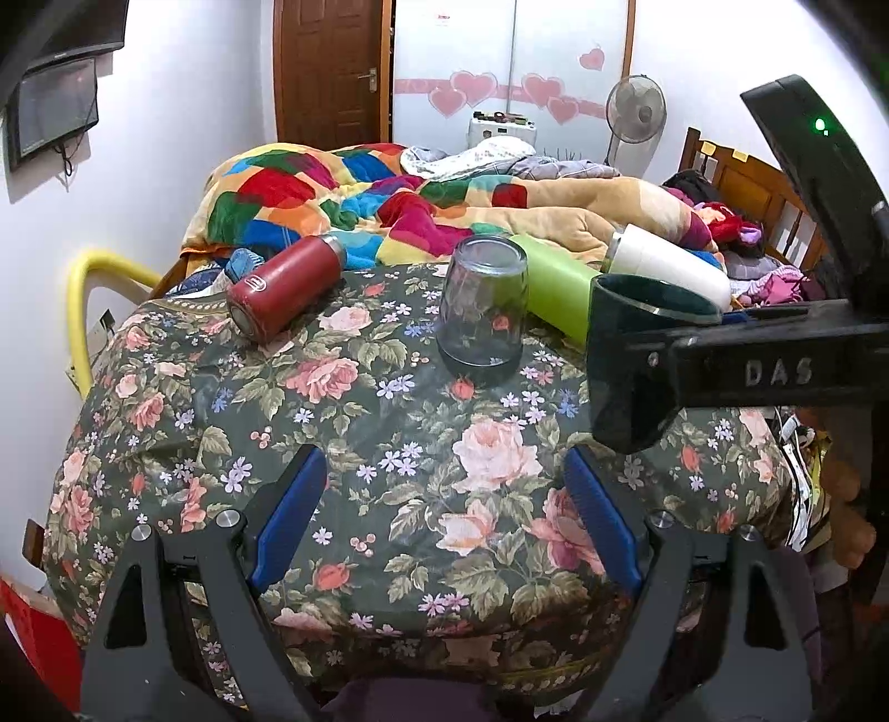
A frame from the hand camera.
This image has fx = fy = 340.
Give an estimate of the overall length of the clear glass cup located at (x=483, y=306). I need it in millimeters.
It comes to about 108 millimeters.
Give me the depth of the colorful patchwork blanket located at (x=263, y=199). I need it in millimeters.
Looks like 563 millimeters.
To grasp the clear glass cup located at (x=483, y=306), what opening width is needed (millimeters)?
I'd put it at 63 millimeters.
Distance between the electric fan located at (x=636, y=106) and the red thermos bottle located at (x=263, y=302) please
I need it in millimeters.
About 1927 millimeters apart.
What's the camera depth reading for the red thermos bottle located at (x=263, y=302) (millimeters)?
That's 249 millimeters.
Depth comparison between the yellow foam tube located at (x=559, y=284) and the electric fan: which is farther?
Farther: the electric fan
